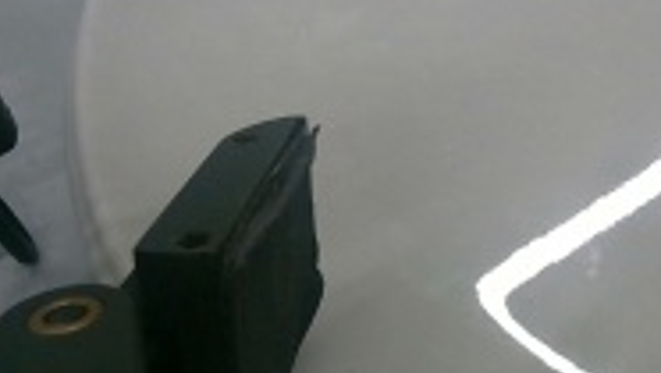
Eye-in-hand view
**For this image, is the camera closer to pixel (229, 76) or not, when compared with pixel (19, 371)? Return JSON.**
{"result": false}

**For this image, is the camera closer to pixel (218, 264) or not, when compared with pixel (158, 94)? Return JSON.**
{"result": true}

**In this photo, does pixel (559, 282) lie less than 10 inches from the point the shot was taken from? Return JSON.**
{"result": true}

**What distance is pixel (620, 222) from the camera at in inches? Round it. Return JSON.**
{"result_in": 5}

